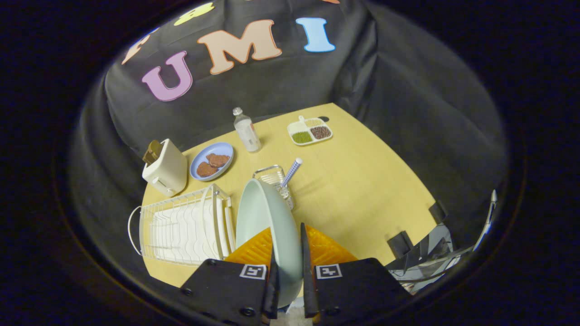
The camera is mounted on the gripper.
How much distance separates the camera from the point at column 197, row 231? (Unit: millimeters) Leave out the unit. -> 330
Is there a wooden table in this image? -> Yes
